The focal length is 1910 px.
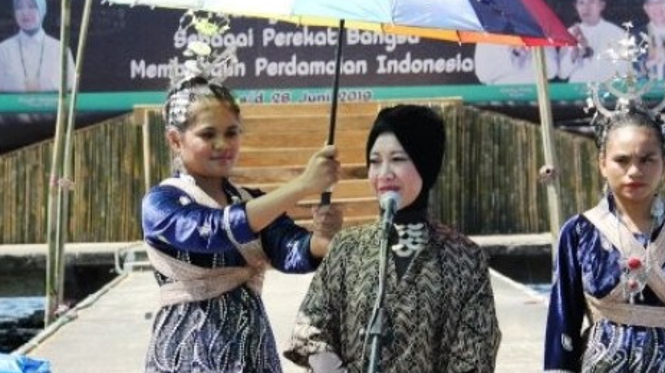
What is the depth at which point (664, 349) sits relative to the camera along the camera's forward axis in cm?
446

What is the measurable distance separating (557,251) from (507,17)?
58 cm

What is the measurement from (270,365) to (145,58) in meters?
14.3

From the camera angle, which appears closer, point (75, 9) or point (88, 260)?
point (88, 260)

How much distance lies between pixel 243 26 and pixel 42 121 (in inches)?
92.8

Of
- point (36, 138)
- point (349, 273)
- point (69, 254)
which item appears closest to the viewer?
point (349, 273)

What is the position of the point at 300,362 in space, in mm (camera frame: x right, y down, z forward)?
(-72, 400, 4352)

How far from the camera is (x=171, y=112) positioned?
4.58m

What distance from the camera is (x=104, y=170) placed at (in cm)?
1564

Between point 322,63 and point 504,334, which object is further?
point 322,63

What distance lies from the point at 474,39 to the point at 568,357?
84 centimetres

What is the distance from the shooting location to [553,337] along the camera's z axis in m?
4.53

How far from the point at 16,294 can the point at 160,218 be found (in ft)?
33.9

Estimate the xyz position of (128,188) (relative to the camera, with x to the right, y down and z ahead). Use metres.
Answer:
(-1.67, 0.02, 15.69)

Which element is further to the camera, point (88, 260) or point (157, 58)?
point (157, 58)

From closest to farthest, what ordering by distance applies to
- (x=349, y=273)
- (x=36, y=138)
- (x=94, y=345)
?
(x=349, y=273) < (x=94, y=345) < (x=36, y=138)

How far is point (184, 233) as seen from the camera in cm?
440

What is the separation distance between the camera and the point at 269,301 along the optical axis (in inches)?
490

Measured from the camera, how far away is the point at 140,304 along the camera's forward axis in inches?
477

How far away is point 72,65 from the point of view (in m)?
18.5

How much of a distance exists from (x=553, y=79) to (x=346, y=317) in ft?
48.6

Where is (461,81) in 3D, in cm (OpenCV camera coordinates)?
(127, -104, 1882)

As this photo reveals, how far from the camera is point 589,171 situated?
15721 mm
